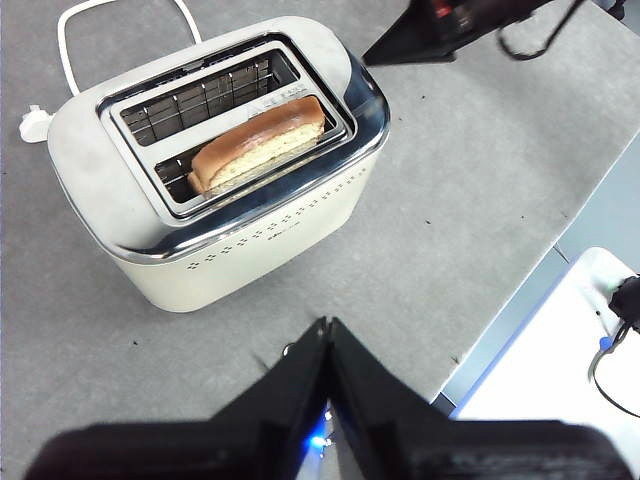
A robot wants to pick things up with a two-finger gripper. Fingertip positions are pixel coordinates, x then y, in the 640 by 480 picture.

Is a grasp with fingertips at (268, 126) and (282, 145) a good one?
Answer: No

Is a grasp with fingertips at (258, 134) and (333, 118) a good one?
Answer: No

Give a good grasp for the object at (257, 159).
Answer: [[242, 117], [280, 169]]

